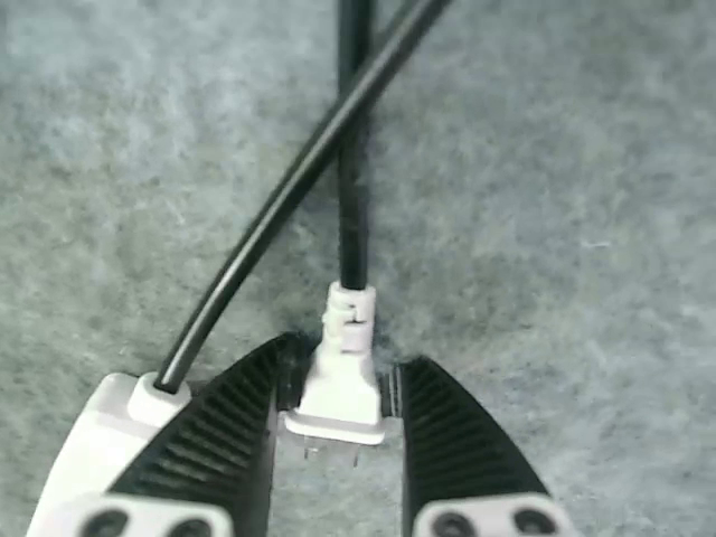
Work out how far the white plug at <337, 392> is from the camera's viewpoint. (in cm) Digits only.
11.2
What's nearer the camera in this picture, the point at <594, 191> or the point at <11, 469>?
point at <594, 191>
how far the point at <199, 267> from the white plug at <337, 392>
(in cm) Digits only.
4.0
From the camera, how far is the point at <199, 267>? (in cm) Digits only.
10.7
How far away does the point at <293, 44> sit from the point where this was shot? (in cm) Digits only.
8.5
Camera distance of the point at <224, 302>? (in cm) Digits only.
10.5
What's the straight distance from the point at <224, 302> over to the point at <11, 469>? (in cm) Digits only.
8.7
